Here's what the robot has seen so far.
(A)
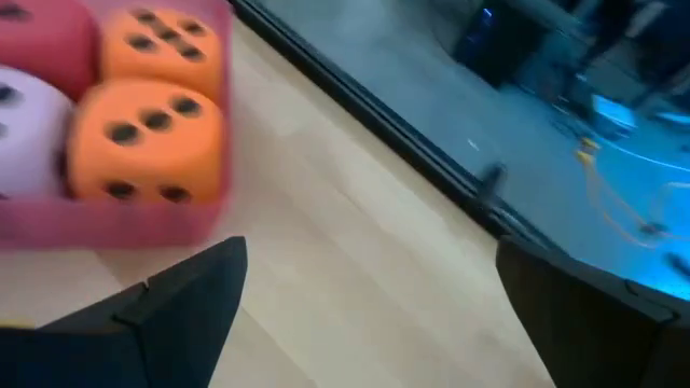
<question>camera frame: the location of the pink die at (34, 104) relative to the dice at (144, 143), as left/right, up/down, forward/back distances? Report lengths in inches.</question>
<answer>Left: 2.2 in, then up: 0.8 in, then back: 0.4 in</answer>
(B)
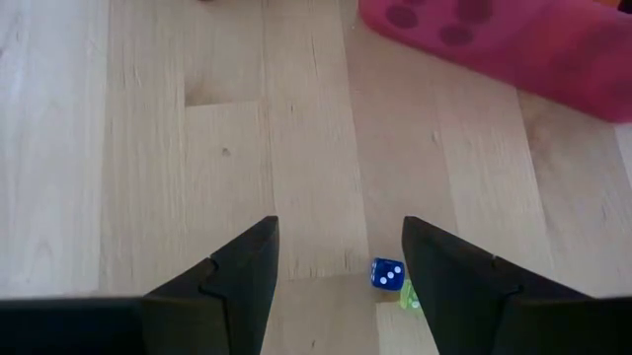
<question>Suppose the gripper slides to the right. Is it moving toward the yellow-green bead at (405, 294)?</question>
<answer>Yes</answer>
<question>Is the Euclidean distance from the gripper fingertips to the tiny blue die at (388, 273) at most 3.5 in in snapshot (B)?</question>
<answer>Yes</answer>
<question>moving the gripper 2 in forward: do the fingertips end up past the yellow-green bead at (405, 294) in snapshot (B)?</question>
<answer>Yes</answer>
